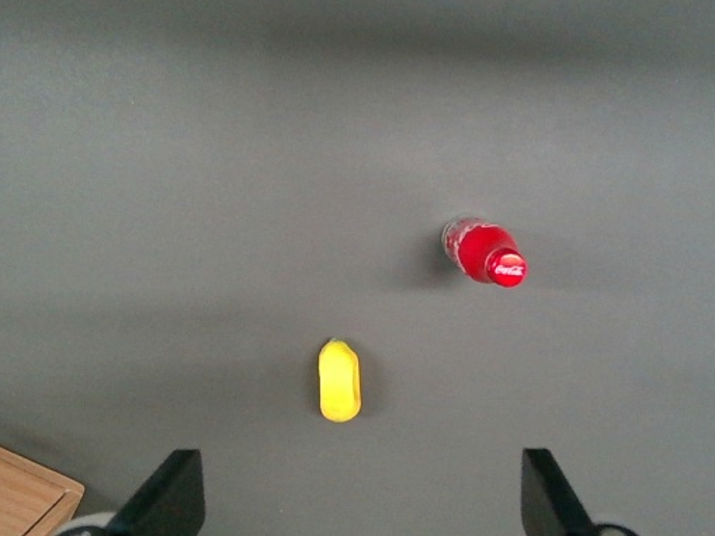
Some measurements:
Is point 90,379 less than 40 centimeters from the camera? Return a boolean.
False
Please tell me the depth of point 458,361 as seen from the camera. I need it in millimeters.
618
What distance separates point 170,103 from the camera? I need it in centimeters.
57.4
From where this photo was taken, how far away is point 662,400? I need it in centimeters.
62.8
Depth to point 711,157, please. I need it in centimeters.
57.7
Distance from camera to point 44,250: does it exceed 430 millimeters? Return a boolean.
True
